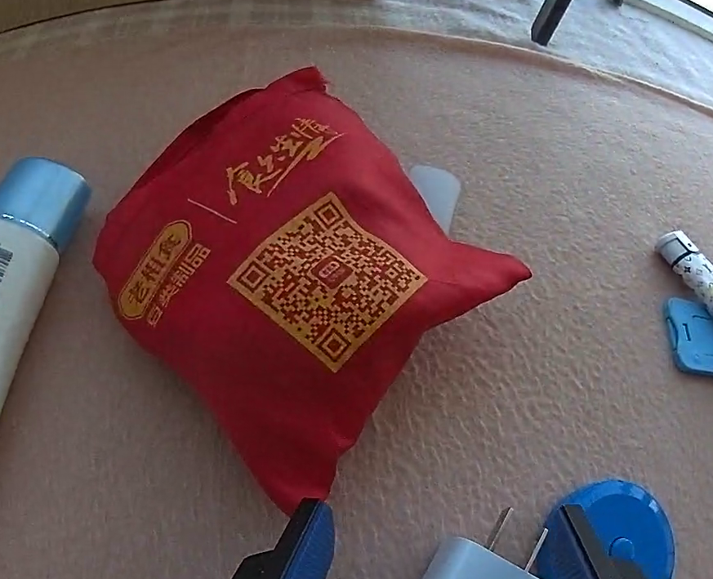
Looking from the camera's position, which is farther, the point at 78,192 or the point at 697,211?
the point at 697,211

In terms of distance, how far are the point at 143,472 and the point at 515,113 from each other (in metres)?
0.236

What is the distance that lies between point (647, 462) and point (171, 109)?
0.251 metres

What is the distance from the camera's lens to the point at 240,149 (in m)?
0.146

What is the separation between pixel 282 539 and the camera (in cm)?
9.5

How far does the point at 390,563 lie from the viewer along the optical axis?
0.424 ft

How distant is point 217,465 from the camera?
0.456 feet

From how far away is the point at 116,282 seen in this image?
0.462 ft

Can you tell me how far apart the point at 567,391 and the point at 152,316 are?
0.140m

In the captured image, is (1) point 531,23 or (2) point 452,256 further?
(1) point 531,23

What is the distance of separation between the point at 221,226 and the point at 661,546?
6.59 inches

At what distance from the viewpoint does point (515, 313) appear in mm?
180

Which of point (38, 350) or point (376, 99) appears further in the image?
point (376, 99)

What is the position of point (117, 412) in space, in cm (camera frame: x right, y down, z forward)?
(-7.7, 3.5, 14.3)

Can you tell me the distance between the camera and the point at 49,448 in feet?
0.438

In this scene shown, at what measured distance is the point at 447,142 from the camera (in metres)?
0.224

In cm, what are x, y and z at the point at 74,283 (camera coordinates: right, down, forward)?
(-10.3, -0.6, 16.4)

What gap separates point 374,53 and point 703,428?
0.246 m

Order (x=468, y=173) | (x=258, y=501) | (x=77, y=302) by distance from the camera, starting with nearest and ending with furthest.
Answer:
(x=258, y=501) < (x=77, y=302) < (x=468, y=173)

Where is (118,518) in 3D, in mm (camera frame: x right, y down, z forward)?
(-73, 63, 126)

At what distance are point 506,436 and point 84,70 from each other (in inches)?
10.84

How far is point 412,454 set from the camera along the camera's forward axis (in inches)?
5.83

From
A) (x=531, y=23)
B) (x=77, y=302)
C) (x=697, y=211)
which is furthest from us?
(x=531, y=23)
